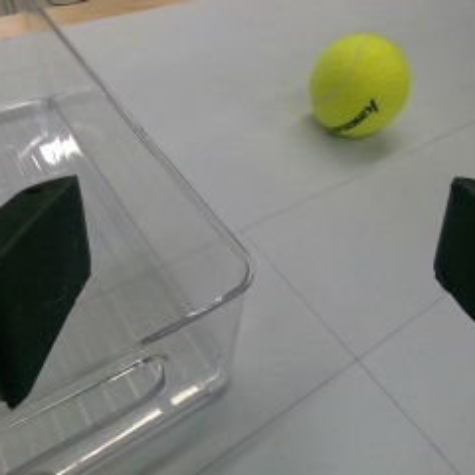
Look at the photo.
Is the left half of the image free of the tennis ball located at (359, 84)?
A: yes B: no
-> A
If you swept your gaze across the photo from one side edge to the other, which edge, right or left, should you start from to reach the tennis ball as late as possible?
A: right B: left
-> B
